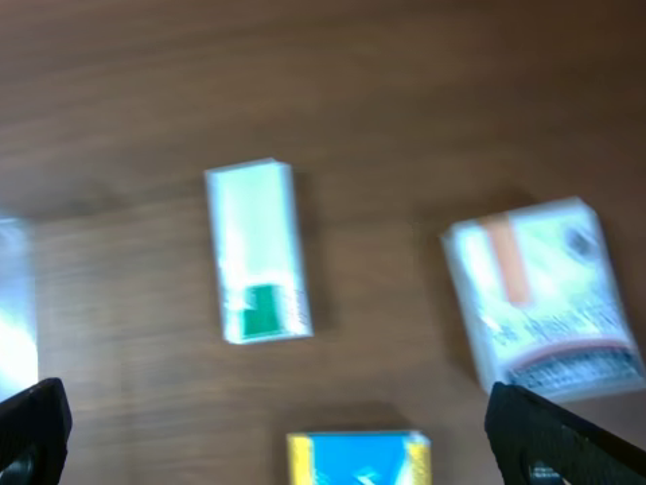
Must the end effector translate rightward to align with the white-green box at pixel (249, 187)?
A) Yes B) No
B
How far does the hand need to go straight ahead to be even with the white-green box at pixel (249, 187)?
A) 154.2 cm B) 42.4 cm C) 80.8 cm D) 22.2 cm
D
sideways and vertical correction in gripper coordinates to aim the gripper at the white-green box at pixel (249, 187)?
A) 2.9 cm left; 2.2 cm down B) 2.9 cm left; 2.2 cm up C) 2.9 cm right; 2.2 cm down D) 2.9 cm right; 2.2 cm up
A
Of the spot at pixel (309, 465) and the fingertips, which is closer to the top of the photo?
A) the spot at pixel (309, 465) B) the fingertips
B
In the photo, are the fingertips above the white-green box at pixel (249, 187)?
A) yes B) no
B
